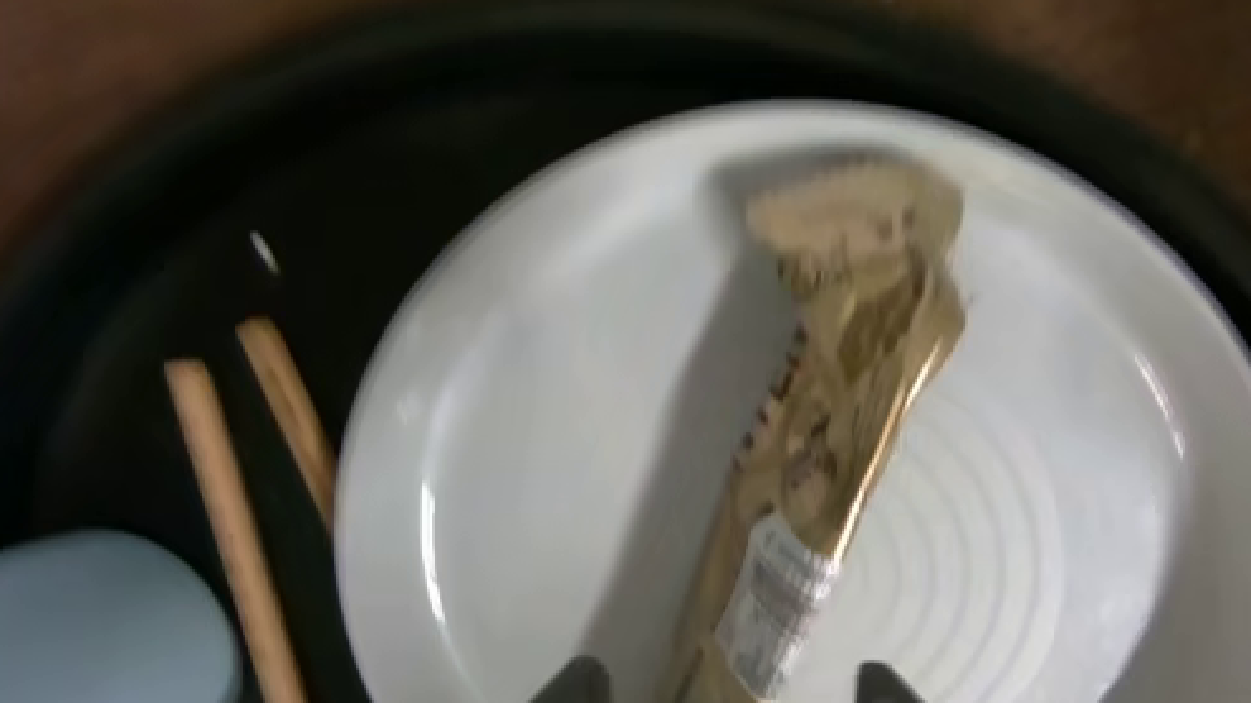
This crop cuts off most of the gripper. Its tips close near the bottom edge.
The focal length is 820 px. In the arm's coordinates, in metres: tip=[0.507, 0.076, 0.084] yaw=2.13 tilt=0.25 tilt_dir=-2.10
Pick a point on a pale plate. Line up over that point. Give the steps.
Pale plate: at (1070, 582)
Where the gripper would land: (761, 524)
Gap right in the image ≈ 0.064 m
Gap up in the image ≈ -0.020 m
Image right, in the arm's axes = (cos(yaw), sin(yaw)) = (cos(2.13), sin(2.13)) = (-0.531, 0.848)
Image up, in the arm's axes = (-sin(yaw), cos(yaw)) = (-0.848, -0.531)
Move = gap right × image right + gap up × image up = 0.064 × (-0.531, 0.848) + (-0.020) × (-0.848, -0.531) = (-0.017, 0.065) m
Target = tip + move = (0.507, 0.076) + (-0.017, 0.065) = (0.490, 0.141) m
Length of the move = √((-0.017)² + 0.065²) = 0.067 m
Lined up before the move (within 0.02 m)? 0.067 ≥ 0.02, so no
